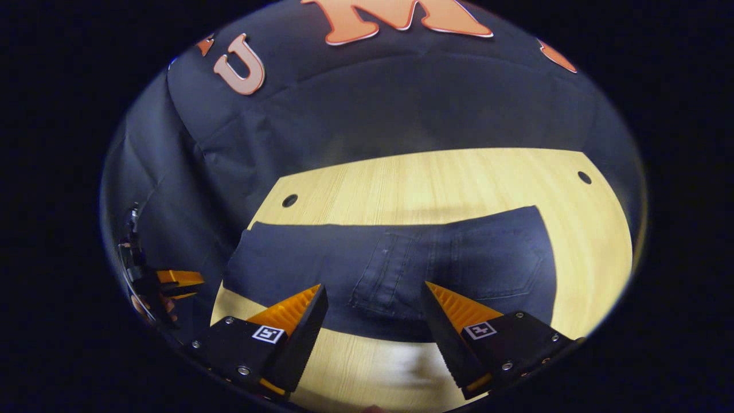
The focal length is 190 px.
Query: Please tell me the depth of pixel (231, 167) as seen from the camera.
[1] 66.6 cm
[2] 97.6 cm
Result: 1
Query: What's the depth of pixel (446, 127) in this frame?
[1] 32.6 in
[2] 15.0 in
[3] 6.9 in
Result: 2
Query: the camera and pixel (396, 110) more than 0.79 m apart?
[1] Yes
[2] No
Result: 2
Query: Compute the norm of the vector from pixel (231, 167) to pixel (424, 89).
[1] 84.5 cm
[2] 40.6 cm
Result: 1
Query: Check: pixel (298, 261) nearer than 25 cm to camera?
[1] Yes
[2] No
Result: 2
